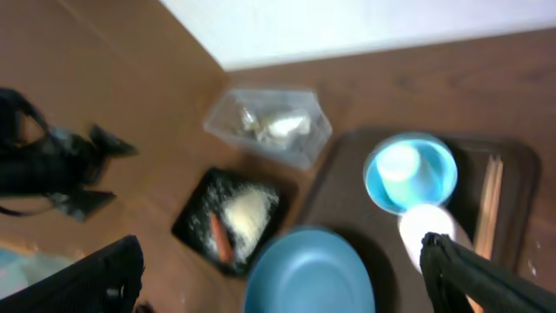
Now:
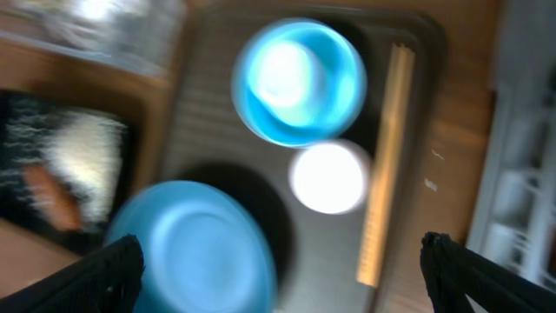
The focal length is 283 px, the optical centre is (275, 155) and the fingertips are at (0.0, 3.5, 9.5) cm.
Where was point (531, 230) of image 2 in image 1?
out of view
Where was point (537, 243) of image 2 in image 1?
out of view
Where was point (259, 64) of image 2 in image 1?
[383, 156]
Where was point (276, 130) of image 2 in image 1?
[387, 201]
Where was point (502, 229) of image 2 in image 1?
out of view
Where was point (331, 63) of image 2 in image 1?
[435, 164]
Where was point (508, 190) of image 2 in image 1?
out of view
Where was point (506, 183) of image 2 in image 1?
out of view
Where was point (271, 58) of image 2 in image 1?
[391, 152]
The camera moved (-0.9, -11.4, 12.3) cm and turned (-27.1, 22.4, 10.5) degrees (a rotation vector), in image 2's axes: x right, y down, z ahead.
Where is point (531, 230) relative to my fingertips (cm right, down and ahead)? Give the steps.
Match in image 1: out of view, so can't triangulate
Depth ≈ 16.8 cm
Right of the camera ≈ 15.4 cm
Down from the camera ≈ 4.5 cm
From the fingertips = (right, down, depth) − fingertips = (15.4, 4.5, 16.8) − (0.0, 3.5, 9.5) = (15.4, 1.0, 7.3) cm
If I closed now, would that point be between the fingertips? no
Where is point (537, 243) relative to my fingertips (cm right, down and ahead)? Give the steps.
Match in image 1: out of view, so can't triangulate
Depth ≈ 16.5 cm
Right of the camera = (x − centre x) × depth / focal length = (537 − 275) × 16.5 / 283 = 15.3 cm
Down from the camera = (y − centre y) × depth / focal length = (243 − 155) × 16.5 / 283 = 5.1 cm
From the fingertips = (right, down, depth) − fingertips = (15.3, 5.1, 16.5) − (0.0, 3.5, 9.5) = (15.3, 1.6, 7.0) cm
If I closed now, would that point be between the fingertips? no
